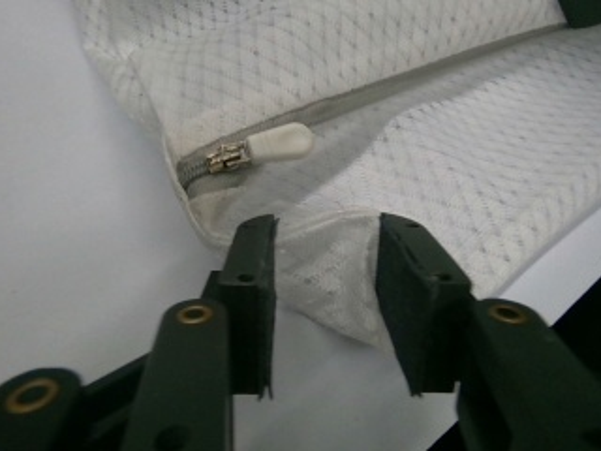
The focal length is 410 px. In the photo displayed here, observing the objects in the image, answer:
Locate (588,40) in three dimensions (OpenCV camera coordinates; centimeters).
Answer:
(12.5, -8.1, 18.1)

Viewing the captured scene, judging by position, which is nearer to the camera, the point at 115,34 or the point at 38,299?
the point at 38,299

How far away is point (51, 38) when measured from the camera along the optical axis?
0.186 meters

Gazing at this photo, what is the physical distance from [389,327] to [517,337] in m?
0.030

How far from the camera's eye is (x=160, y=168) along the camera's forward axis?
0.489 ft

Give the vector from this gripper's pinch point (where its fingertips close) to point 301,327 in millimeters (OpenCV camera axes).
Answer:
(-5, 22, 4)

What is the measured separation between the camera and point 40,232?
133 millimetres

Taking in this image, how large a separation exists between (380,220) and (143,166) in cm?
9.5

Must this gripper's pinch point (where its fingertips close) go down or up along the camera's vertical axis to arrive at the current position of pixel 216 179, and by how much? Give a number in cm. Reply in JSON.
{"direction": "up", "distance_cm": 2.1}

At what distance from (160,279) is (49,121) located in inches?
3.46

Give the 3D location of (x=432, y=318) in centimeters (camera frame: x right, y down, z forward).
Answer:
(2.3, 1.6, 7.3)

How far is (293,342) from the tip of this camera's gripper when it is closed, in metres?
0.027

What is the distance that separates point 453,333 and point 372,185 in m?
0.058

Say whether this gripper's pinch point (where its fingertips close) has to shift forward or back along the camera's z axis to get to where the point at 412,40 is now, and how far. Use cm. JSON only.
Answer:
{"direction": "forward", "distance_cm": 2.7}

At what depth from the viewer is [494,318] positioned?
68 millimetres

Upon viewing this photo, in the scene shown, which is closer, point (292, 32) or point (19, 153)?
point (292, 32)

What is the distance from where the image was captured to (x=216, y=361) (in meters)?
0.058

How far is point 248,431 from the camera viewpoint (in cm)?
10.6

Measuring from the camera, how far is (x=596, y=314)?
5.34 inches

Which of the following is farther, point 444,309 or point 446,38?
point 446,38

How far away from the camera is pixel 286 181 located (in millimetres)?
117

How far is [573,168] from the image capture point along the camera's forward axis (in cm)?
14.4

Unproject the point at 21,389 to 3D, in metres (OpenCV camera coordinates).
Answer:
(-0.039, 0.023, 0.055)

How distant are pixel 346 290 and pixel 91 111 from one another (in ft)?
0.434

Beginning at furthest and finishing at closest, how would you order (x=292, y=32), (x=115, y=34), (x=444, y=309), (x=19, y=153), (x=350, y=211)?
(x=115, y=34), (x=19, y=153), (x=292, y=32), (x=350, y=211), (x=444, y=309)

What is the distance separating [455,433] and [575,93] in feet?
0.457

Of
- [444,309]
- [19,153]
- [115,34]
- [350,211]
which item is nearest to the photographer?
[444,309]
